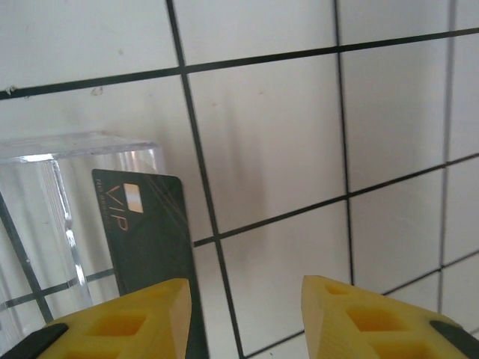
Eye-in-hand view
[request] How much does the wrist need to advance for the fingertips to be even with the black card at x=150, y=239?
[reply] 28 millimetres in the pointing direction.
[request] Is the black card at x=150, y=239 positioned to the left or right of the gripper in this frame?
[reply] For the black card at x=150, y=239, it's left.
